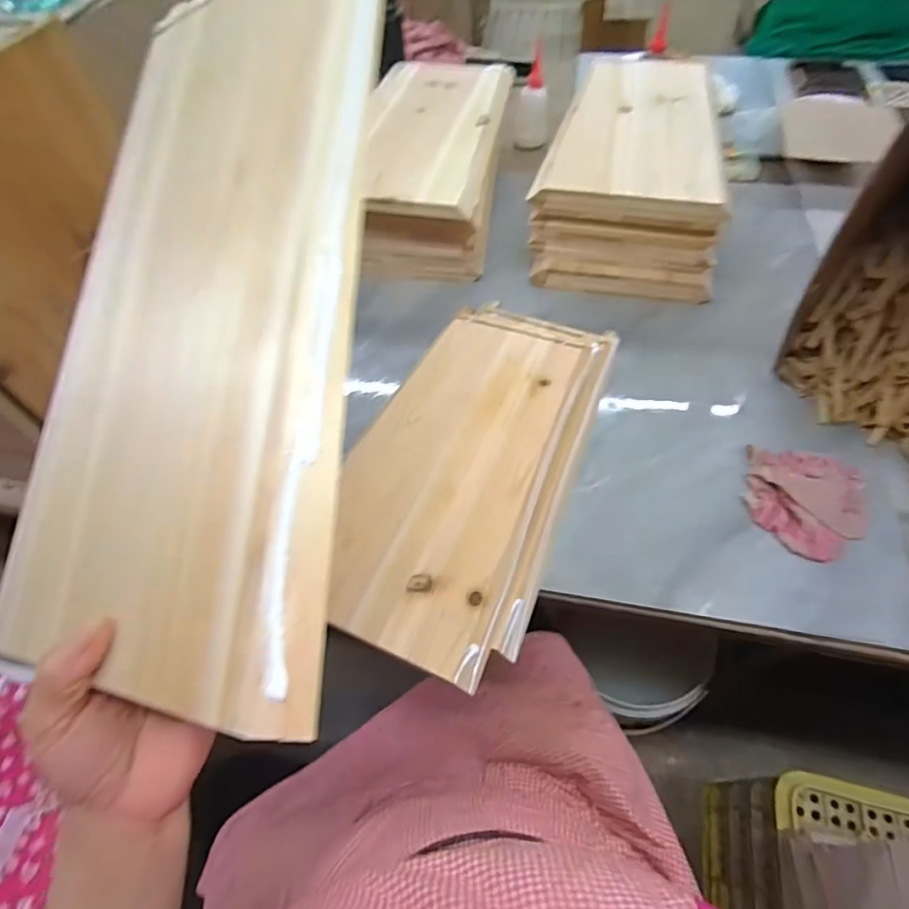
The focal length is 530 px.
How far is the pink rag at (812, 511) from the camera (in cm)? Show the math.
Endpoints: (743, 500), (864, 500)
Physical span ≈ 12.8 cm
Span in the image = 864 − 743 = 121 px
Distance = focal length × physical span ÷ span in the image = 530 × 12.8 ÷ 121 = 56.1 cm
